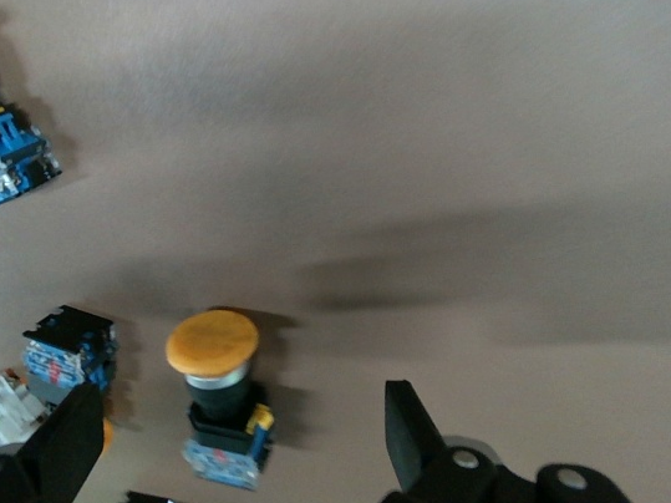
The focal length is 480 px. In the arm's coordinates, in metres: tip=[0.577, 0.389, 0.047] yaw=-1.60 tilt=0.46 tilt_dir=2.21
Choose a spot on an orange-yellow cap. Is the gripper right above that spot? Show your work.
Orange-yellow cap: at (213, 344)
Going straight down, the gripper lands at: (292, 309)
Offset right in the image: about -0.026 m
Offset up in the image: about -0.007 m
Image right, in the arm's axes = (cos(yaw), sin(yaw)) = (cos(-1.60), sin(-1.60)) = (-0.029, -1.000)
Image up, in the arm's axes = (-sin(yaw), cos(yaw)) = (1.000, -0.029)
Move = offset right * image right + offset up * image up = -0.026 * (-0.029, -1.000) + (-0.007) * (1.000, -0.029) = (-0.006, 0.026) m
Target = tip + move = (0.577, 0.389) + (-0.006, 0.026) = (0.571, 0.415) m
Length of the move = sqrt((-0.006)^2 + 0.026^2) = 0.027 m
Lined up (within 0.02 m)? 0.027 >= 0.02, so no
